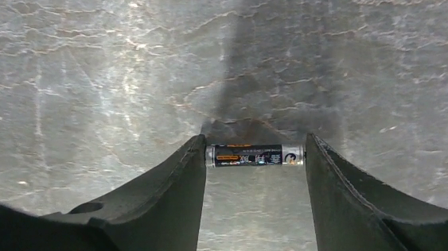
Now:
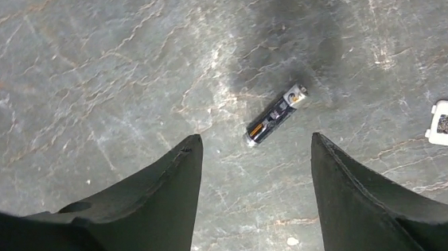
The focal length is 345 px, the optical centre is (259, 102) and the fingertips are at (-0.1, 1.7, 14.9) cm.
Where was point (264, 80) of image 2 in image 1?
[293, 117]
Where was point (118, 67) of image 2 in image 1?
[129, 18]
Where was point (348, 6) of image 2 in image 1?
[414, 87]
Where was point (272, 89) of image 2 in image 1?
[296, 129]
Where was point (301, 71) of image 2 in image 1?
[336, 125]
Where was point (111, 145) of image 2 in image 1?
[56, 104]
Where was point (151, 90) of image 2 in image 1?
[156, 65]
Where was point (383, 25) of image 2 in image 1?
[432, 119]
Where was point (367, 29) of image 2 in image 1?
[417, 116]
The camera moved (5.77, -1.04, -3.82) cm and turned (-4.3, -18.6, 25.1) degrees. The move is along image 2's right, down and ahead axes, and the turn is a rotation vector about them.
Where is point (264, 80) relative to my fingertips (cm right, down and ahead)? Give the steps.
Match in image 1: (293, 117)
Lens distortion: small
Corrected for the turn = (293, 117) rotated by (4.3, 18.6, -25.1) degrees = (408, 49)
Parallax in x = 408 - 264 = 144 px
Pixels from centre = 408 - 259 = 149 px
Depth = (focal length * move right - pixels from centre * move ahead) / parallax = (345 * 5.77 - 149 * (-3.82)) / 144 = (1990.65 - (-569.18)) / 144 = 2559.83 / 144 = 17.8 cm
Right of the camera = (x - centre x) * depth / focal length = (264 - 259) * 17.8 / 345 = 0.3 cm
Down from the camera = (y - centre y) * depth / focal length = (80 - 102) * 17.8 / 345 = -1.1 cm
Offset = (right, down, depth) - fingertips = (0.3, -1.1, 17.8) - (-0.1, 1.7, 14.9) = (0.4, -2.8, 2.9) cm
Between the fingers? no
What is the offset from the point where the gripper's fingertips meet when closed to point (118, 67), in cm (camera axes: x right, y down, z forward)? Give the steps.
Match in image 1: (129, 18)
Lens distortion: small
Corrected for the turn = (129, 18) rotated by (4.3, 18.6, -25.1) degrees = (216, 35)
Parallax in x = 216 - 118 = 98 px
Pixels from centre = 216 - 259 = -43 px
Depth = (focal length * move right - pixels from centre * move ahead) / parallax = (345 * 5.77 - (-43) * (-3.82)) / 98 = (1990.65 - 164.26) / 98 = 1826.39 / 98 = 18.6 cm
Right of the camera = (x - centre x) * depth / focal length = (118 - 259) * 18.6 / 345 = -7.6 cm
Down from the camera = (y - centre y) * depth / focal length = (67 - 102) * 18.6 / 345 = -1.9 cm
Offset = (right, down, depth) - fingertips = (-7.6, -1.9, 18.6) - (-0.1, 1.7, 14.9) = (-7.5, -3.6, 3.7) cm
Between the fingers? no
